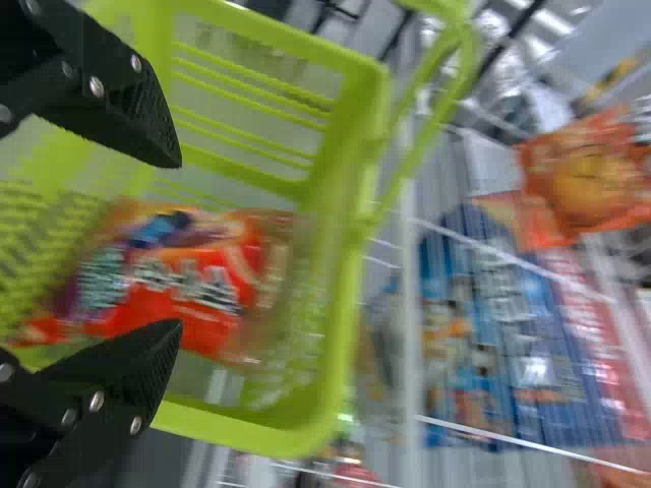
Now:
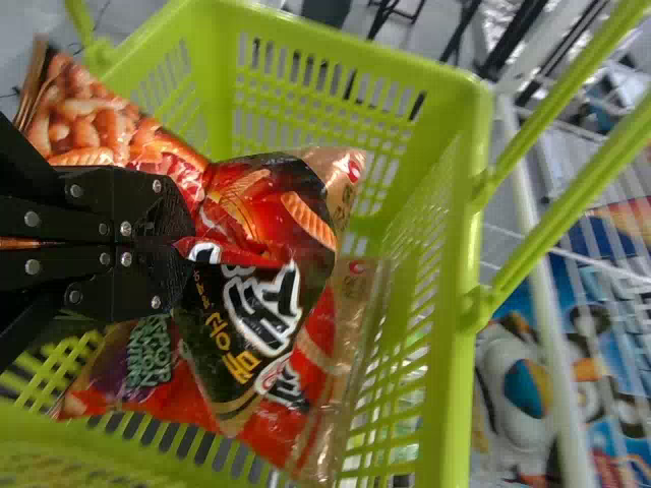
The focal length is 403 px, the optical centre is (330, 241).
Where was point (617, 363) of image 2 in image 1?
[477, 321]
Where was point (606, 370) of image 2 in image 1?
[471, 327]
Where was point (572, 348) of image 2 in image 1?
[449, 310]
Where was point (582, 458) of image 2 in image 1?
[413, 369]
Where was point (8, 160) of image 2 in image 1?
moved
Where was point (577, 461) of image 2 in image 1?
[409, 372]
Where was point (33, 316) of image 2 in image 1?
on the gripper
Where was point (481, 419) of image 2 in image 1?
[378, 374]
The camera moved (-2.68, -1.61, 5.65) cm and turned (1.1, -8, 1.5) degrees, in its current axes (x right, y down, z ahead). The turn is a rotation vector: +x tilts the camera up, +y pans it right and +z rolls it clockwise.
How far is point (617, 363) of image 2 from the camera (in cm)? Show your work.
In image 1: (477, 321)
Lens distortion: small
Without the rotation = (477, 321) rotated by (-1.1, 8, -1.5) degrees = (548, 330)
Disparity in x = 548 − 617 = -69 px
Pixels from centre = 548 − 330 = 218 px
Depth = (focal length × move right − pixels from centre × move ahead) / disparity = (403 × (-2.68) − 218 × 5.65) / (-69) = (-1080.04 − 1231.7) / (-69) = -2311.74 / (-69) = 33.5 cm
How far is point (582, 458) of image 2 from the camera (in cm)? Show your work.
In image 1: (413, 369)
Lens distortion: small
Without the rotation = (413, 369) rotated by (-1.1, 8, -1.5) degrees = (478, 380)
Disparity in x = 478 − 582 = -104 px
Pixels from centre = 478 − 330 = 148 px
Depth = (focal length × move right − pixels from centre × move ahead) / disparity = (403 × (-2.68) − 148 × 5.65) / (-104) = (-1080.04 − 836.2) / (-104) = -1916.24 / (-104) = 18.4 cm
